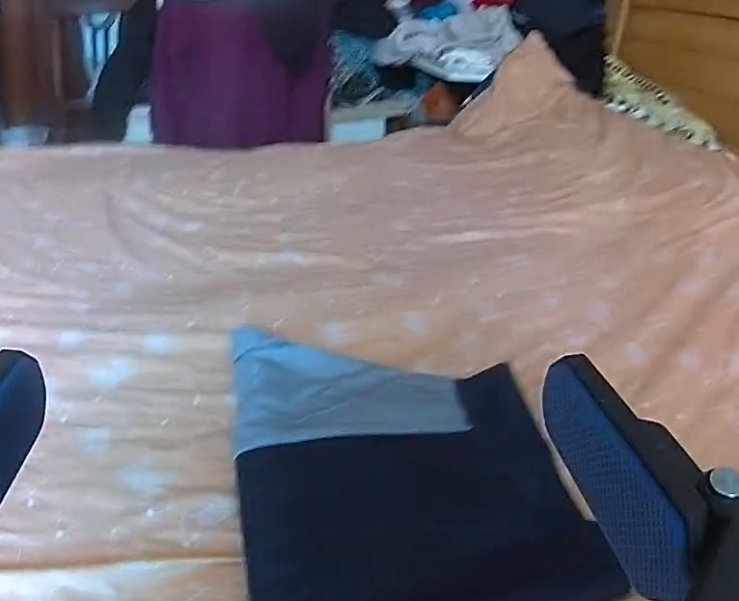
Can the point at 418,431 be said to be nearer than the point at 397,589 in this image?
No

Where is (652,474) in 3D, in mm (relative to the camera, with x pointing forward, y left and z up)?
(79, -42, -27)

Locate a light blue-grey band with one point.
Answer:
[342, 398]

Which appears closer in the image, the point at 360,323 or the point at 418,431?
the point at 418,431

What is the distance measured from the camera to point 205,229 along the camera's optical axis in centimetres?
93.9

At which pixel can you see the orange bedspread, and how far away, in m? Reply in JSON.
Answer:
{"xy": [206, 259], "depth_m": 0.843}

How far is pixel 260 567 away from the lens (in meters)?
0.394

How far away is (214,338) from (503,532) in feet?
1.281

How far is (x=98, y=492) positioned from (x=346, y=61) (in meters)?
1.568

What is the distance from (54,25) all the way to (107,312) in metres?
1.704

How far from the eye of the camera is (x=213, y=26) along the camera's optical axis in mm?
1476

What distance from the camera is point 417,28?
5.477ft

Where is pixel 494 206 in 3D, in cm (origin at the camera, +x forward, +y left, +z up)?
(106.9, -23.2, 16.7)

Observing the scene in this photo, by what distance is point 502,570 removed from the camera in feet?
1.317

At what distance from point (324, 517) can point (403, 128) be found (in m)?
1.424

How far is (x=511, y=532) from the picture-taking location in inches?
17.13

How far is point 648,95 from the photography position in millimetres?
1367

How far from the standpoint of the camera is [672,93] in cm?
133.2
